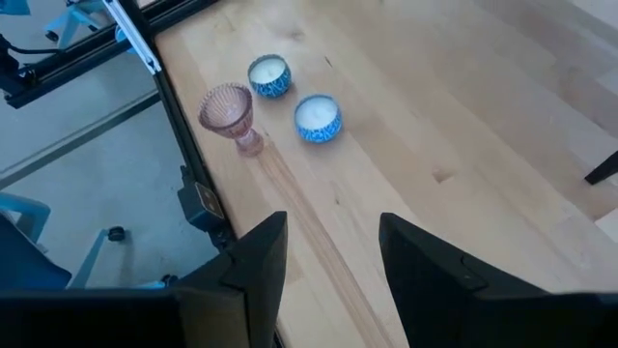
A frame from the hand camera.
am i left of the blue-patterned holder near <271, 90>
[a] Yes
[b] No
[b]
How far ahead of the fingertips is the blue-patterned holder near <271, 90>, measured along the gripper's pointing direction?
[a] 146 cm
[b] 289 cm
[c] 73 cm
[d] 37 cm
[d]
